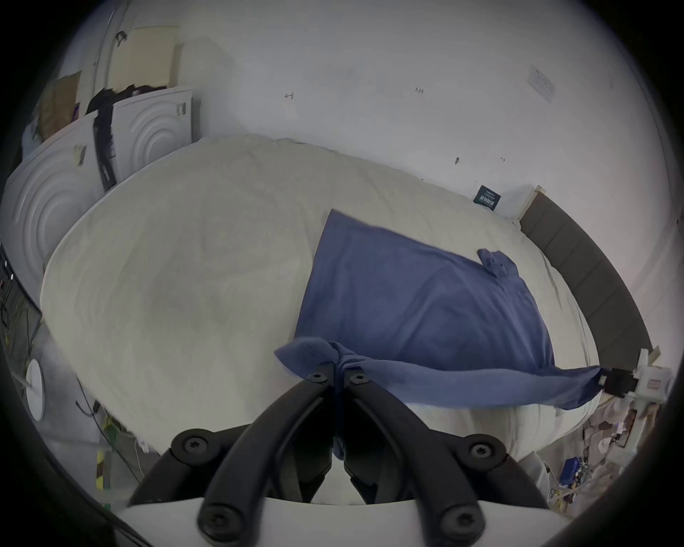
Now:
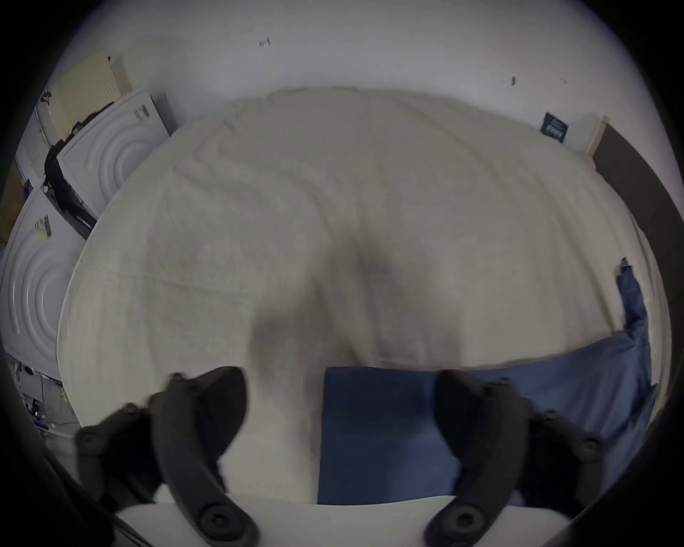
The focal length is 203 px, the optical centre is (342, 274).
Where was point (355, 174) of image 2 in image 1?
[318, 203]
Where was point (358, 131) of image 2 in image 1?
[326, 184]
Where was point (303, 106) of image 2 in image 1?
[299, 160]
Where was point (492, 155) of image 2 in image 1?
[400, 208]
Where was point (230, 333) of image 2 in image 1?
[255, 240]
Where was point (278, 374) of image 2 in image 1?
[274, 254]
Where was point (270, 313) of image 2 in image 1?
[274, 237]
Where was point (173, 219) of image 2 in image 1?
[219, 197]
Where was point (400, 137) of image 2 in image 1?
[347, 192]
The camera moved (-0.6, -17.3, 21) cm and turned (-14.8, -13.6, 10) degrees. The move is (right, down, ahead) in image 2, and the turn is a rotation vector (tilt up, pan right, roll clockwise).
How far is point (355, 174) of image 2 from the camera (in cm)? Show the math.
Match in image 1: (318, 203)
Lens distortion: too large to triangulate
Depth by eye ≈ 21.0 cm
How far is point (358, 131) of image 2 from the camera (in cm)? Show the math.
Match in image 1: (326, 184)
Lens distortion: too large to triangulate
Depth by eye ≈ 27.5 cm
